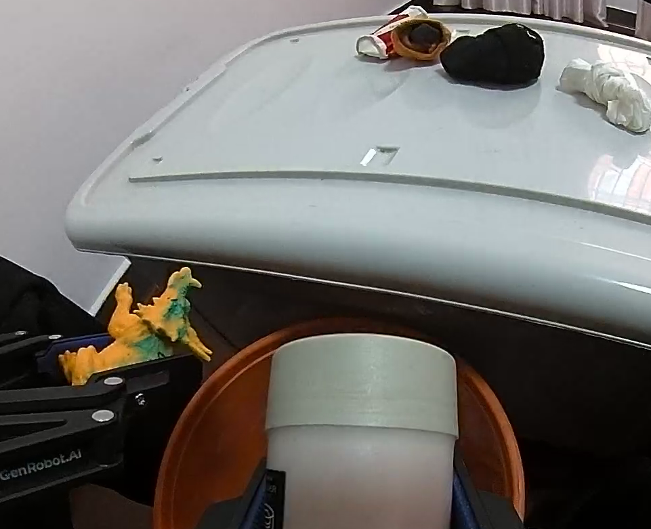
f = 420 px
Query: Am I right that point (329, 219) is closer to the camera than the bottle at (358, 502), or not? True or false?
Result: false
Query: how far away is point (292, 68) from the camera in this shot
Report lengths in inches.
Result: Maybe 17.6 inches.
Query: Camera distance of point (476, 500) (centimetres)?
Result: Looks like 8.0 centimetres.
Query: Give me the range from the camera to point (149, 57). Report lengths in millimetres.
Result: It's 711 millimetres away.
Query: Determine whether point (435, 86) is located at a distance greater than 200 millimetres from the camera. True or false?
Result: true
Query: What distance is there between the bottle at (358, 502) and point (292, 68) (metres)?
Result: I get 0.467 metres.
